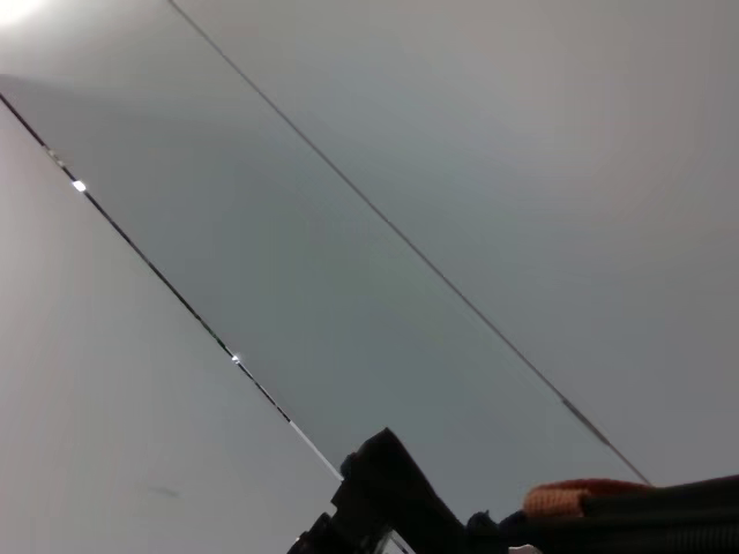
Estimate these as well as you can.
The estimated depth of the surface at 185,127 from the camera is 0.69 m.
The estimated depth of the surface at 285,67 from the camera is 0.55 m.
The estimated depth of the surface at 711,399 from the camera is 0.45 m.
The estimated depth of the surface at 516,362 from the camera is 0.55 m.
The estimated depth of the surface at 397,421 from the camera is 0.71 m.
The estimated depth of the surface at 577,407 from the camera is 0.53 m.
